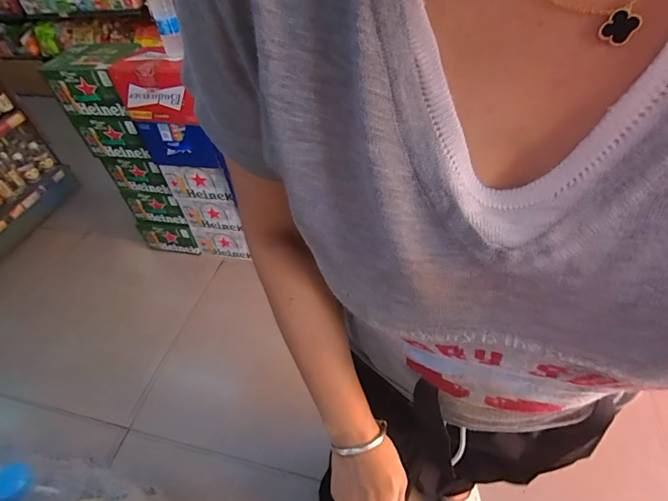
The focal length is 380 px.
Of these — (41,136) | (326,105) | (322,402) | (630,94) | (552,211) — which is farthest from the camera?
(41,136)

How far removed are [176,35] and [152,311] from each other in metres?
1.457

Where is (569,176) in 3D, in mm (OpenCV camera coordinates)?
(102, -32, 165)

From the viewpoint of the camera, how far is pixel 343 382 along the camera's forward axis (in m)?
0.395

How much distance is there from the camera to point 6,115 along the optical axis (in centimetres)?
194.4

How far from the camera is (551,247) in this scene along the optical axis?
17.2 centimetres

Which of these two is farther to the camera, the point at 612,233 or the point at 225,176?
the point at 225,176

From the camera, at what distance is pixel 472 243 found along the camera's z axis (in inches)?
7.29

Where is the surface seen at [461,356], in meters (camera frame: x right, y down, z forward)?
(0.078, 0.065, 0.236)

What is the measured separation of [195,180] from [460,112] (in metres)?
1.433

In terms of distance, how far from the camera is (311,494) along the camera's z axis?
50.72 inches

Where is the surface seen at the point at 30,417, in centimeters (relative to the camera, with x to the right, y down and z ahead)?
(-131.1, 71.5, 160.4)

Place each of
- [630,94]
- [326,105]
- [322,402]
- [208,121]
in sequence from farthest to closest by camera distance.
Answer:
[322,402] > [208,121] > [326,105] > [630,94]

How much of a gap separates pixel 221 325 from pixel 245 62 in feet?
4.906

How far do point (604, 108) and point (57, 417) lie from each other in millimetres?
2135

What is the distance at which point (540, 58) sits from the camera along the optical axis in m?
0.151

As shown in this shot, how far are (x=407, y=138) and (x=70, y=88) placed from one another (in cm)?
147.3

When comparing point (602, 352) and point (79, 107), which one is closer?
point (602, 352)

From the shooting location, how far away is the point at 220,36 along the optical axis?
0.680 feet

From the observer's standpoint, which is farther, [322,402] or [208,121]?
[322,402]

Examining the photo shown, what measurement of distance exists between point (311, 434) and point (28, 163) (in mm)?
2213

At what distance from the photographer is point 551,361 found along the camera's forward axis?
0.210 meters

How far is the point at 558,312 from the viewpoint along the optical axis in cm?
18.7
